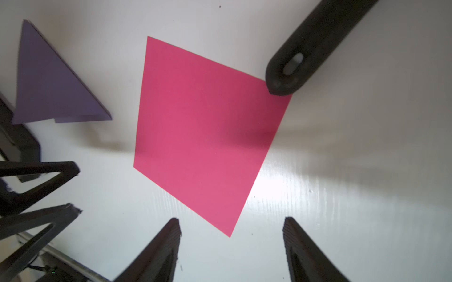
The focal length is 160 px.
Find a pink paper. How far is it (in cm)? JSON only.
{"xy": [211, 115], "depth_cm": 13.9}
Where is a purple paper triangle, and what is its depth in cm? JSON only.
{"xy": [54, 95], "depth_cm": 21.4}
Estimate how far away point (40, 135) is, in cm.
26.5
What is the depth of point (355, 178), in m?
0.11
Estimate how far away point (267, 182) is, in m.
0.13
